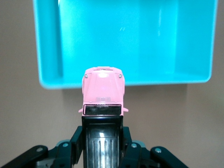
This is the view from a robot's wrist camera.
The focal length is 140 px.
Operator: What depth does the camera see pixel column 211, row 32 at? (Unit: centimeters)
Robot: 26.8 centimeters.
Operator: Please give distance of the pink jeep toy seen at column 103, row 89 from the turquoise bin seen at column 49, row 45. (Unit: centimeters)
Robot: 14.8 centimeters.
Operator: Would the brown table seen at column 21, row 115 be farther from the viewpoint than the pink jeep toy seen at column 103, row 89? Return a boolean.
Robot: True
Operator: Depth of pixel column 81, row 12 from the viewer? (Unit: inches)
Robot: 12.0 inches.
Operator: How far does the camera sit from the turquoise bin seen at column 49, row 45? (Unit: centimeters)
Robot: 23.9 centimeters.
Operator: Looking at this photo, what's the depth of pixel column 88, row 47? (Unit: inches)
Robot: 12.4 inches.
